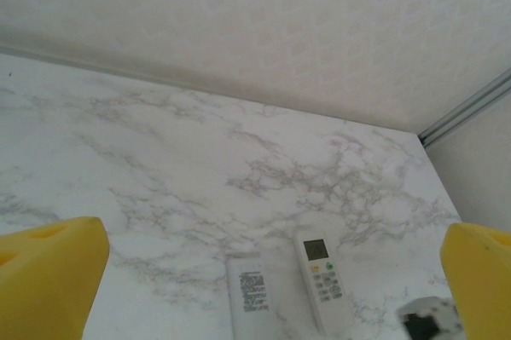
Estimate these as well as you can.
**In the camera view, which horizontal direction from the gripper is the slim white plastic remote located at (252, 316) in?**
left

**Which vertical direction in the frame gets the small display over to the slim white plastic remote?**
down

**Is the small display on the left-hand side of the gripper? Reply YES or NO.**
NO

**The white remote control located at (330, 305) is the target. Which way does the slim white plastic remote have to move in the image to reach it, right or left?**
right

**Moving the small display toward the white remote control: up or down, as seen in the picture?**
down

